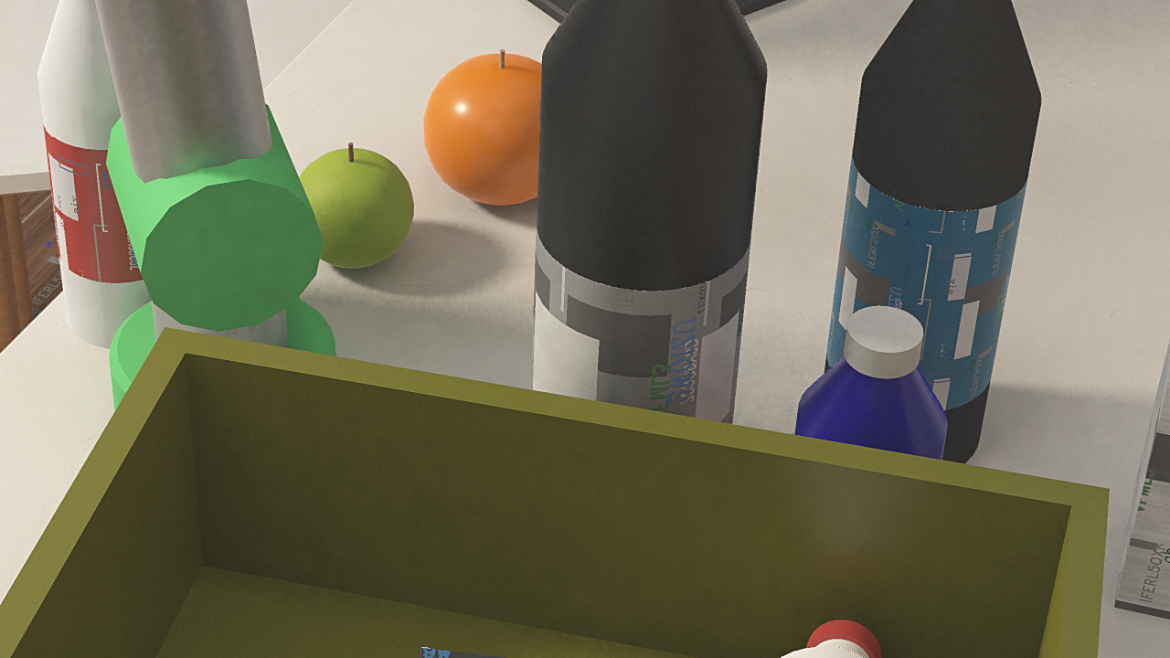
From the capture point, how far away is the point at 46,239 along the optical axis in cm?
269.2

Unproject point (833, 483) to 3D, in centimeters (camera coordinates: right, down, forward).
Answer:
(9.6, 6.0, 92.8)

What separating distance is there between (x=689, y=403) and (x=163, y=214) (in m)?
0.232

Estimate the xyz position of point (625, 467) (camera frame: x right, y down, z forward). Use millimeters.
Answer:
(16, 55, 947)

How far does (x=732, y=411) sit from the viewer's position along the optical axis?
102.7 cm

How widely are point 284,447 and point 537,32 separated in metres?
0.482

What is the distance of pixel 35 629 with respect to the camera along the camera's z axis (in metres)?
0.845

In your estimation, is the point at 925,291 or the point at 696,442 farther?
the point at 925,291

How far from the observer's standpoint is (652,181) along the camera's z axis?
0.915 meters

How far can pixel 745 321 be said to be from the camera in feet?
3.900

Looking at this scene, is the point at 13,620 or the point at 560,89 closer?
the point at 13,620

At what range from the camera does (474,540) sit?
3.243 ft

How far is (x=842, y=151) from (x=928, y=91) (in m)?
0.328

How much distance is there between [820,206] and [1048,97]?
18.1 centimetres

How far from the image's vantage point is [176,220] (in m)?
1.002

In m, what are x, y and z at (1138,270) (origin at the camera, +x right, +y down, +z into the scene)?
(0.285, -0.030, 1.236)

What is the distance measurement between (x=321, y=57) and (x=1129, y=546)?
1.884 ft

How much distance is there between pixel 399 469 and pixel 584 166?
15.0 centimetres

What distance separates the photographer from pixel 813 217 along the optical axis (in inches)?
49.67

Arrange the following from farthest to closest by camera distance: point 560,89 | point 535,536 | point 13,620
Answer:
1. point 535,536
2. point 560,89
3. point 13,620

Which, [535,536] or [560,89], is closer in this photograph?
[560,89]

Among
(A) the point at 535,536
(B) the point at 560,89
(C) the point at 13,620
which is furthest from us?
(A) the point at 535,536

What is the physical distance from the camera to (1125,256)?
124.5 cm
